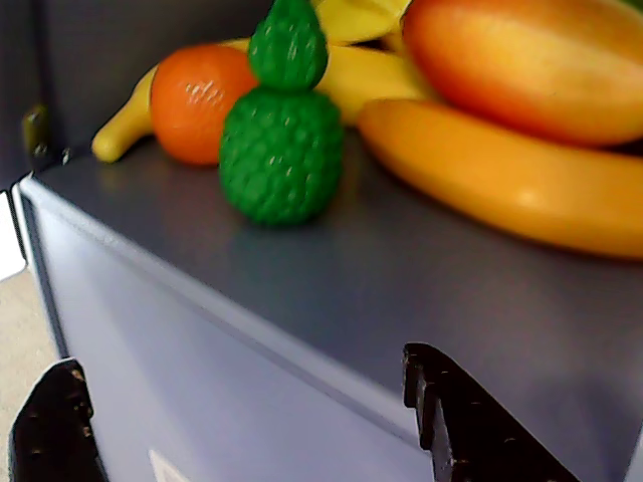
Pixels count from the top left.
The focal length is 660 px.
Input: Camera distance of pixel x=405, y=220 in cm?
Output: 22.1
Input: Seen from the camera, which is farther off, pixel x=367, y=295 or pixel x=558, y=393?
Output: pixel x=367, y=295
Input: How far from the camera would you say pixel x=416, y=301 is in cm?
Output: 18.4
Input: What distance separates pixel x=300, y=91 from the camera in cm?
Output: 20.2
Input: What's the camera depth reading for pixel x=504, y=34 in cm?
Output: 19.6
